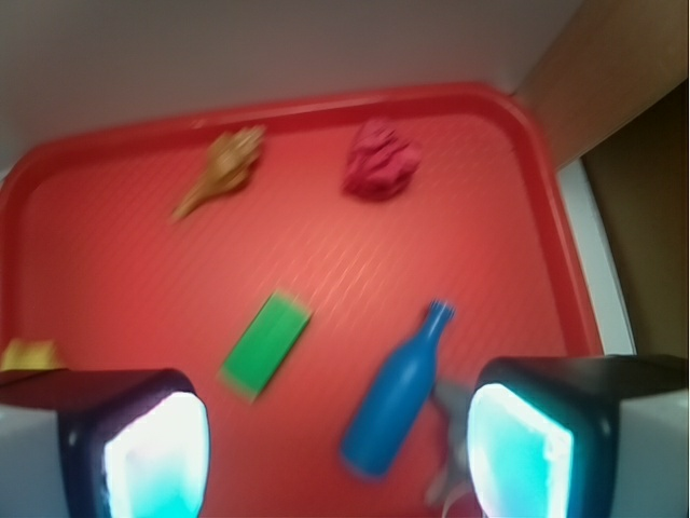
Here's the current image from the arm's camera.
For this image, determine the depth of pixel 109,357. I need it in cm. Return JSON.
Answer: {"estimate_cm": 22.4}
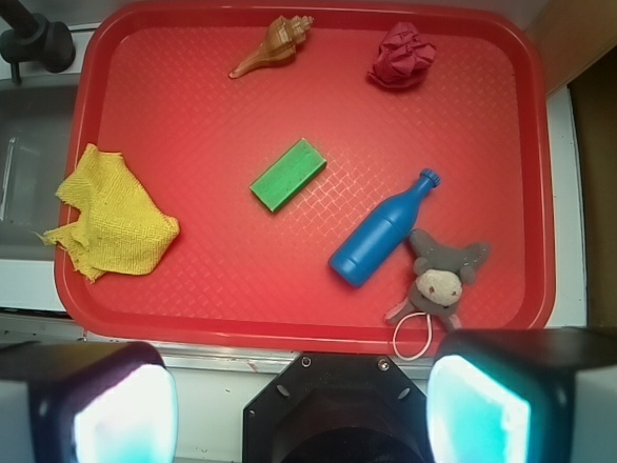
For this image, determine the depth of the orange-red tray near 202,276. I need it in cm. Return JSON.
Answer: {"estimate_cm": 27.9}
